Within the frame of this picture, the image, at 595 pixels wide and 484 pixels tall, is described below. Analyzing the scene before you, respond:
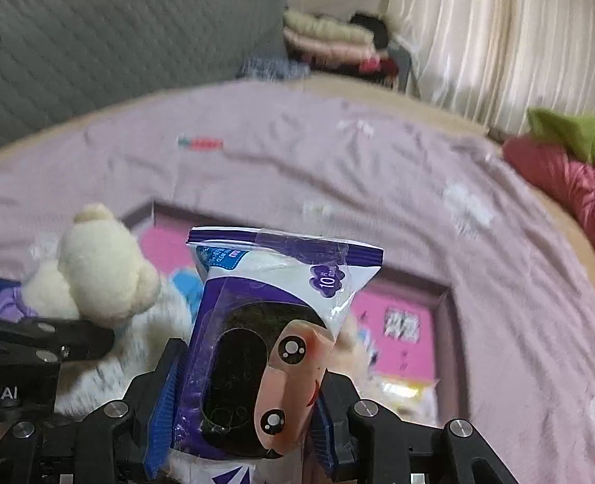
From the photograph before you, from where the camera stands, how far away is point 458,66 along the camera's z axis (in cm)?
208.4

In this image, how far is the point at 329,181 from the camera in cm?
42.5

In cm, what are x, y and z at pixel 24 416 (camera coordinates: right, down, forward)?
(-7.3, 4.8, 5.5)

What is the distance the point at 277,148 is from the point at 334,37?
4.725ft

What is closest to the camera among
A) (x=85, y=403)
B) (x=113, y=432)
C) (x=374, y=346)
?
(x=113, y=432)

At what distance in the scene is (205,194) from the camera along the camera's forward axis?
1.222ft

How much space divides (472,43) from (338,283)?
9.155ft

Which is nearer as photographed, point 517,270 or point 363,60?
point 517,270

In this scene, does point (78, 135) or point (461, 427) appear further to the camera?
point (78, 135)

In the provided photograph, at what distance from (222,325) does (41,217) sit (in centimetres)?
32.7

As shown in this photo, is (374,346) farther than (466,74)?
No

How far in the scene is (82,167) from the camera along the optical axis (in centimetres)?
38.2

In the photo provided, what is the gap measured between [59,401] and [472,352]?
11.52 inches

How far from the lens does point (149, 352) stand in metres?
0.145

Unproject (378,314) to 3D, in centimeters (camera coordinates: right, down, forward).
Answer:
(6.9, 6.0, 26.2)

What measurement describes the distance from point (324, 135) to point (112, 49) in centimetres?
58.0

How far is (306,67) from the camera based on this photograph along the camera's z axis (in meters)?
1.400

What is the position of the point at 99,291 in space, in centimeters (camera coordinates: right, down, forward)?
(-7.9, 1.9, 11.1)

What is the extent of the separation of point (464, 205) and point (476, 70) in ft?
7.853

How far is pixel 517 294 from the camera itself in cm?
30.5

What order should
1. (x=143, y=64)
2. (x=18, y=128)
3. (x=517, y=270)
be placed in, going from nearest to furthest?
(x=517, y=270) → (x=18, y=128) → (x=143, y=64)

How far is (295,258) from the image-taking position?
114 millimetres

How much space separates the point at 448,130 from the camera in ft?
3.165
